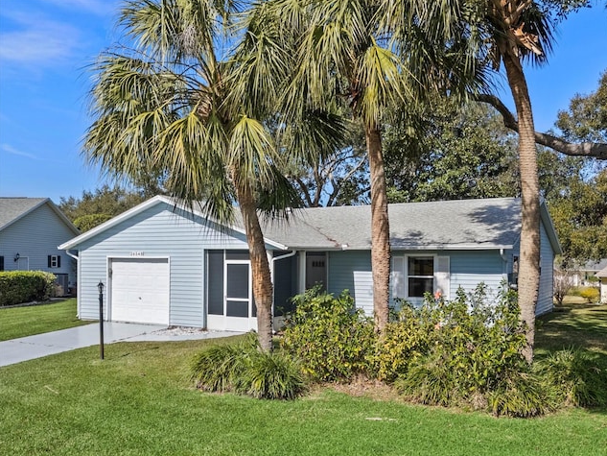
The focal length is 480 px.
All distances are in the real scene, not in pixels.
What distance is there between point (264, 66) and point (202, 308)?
861cm

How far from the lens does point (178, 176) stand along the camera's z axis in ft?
24.7

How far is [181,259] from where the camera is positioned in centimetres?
1434

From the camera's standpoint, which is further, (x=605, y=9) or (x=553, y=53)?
(x=553, y=53)

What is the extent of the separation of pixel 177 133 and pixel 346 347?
4145mm

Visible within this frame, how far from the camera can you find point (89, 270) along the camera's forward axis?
15.7m

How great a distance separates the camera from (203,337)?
497 inches

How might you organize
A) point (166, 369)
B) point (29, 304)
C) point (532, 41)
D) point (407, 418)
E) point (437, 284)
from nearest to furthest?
point (407, 418) → point (532, 41) → point (166, 369) → point (437, 284) → point (29, 304)

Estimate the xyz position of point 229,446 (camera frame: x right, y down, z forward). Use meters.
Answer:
(-0.82, 2.42, 5.29)

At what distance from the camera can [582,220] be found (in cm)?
1936

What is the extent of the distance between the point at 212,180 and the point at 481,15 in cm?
469

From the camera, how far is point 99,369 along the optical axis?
9.01 metres

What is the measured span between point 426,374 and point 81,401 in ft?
16.6

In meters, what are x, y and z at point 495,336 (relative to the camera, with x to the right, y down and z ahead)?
(2.60, 1.47, 6.48)

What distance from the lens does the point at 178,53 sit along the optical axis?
7796mm

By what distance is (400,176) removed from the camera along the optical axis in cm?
2370

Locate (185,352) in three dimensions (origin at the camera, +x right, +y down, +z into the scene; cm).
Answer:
(-258, 273, 1046)

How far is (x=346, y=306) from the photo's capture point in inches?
311

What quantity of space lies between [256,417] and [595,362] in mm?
5405

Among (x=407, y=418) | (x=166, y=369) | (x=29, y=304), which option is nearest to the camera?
(x=407, y=418)

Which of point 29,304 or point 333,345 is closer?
point 333,345

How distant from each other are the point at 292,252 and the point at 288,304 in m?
1.80
